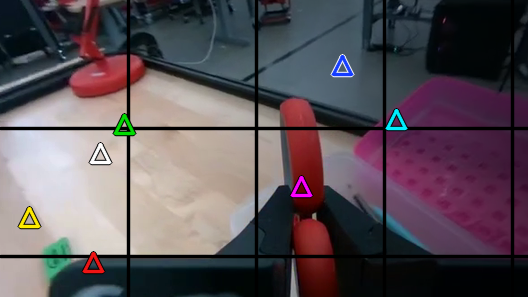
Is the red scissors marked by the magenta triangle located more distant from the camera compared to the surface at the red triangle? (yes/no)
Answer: Yes.
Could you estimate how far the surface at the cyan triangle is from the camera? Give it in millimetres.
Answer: Around 297 mm.
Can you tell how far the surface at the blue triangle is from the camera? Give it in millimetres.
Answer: Around 2451 mm.
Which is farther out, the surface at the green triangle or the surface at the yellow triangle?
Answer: The surface at the green triangle.
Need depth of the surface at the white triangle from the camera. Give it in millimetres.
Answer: Around 408 mm.
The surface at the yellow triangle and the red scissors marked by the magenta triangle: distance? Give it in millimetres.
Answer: Around 372 mm.
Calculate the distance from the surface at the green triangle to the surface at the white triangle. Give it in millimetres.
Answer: Around 70 mm.
